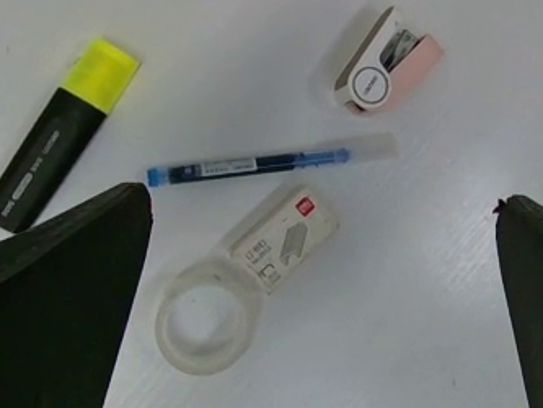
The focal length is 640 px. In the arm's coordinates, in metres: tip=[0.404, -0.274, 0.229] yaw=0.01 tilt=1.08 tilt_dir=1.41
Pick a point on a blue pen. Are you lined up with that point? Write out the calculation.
Blue pen: pixel (274, 164)
Going straight down, the gripper lands at: (223, 225)
Offset right in the image ≈ 0.026 m
Offset up in the image ≈ 0.034 m
Image right, in the arm's axes = (cos(yaw), sin(yaw)) = (cos(0.01), sin(0.01)) = (1.000, 0.010)
Image up, in the arm's axes = (-sin(yaw), cos(yaw)) = (-0.010, 1.000)
Move = offset right * image right + offset up * image up = 0.026 * (1.000, 0.010) + 0.034 * (-0.010, 1.000) = (0.026, 0.034) m
Goal = tip + move = (0.404, -0.274) + (0.026, 0.034) = (0.430, -0.240) m
Length of the move = sqrt(0.026^2 + 0.034^2) = 0.043 m
Lined up (within 0.02 m)? 0.043 >= 0.02, so no
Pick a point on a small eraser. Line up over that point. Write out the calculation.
Small eraser: pixel (271, 250)
Going straight down, the gripper lands at: (223, 225)
Offset right in the image ≈ 0.025 m
Offset up in the image ≈ -0.013 m
Image right, in the arm's axes = (cos(yaw), sin(yaw)) = (cos(0.01), sin(0.01)) = (1.000, 0.010)
Image up, in the arm's axes = (-sin(yaw), cos(yaw)) = (-0.010, 1.000)
Move = offset right * image right + offset up * image up = 0.025 * (1.000, 0.010) + (-0.013) * (-0.010, 1.000) = (0.025, -0.013) m
Goal = tip + move = (0.404, -0.274) + (0.025, -0.013) = (0.429, -0.287) m
Length of the move = sqrt(0.025^2 + (-0.013)^2) = 0.028 m
Lined up to begin with (within 0.02 m)? 0.028 >= 0.02, so no
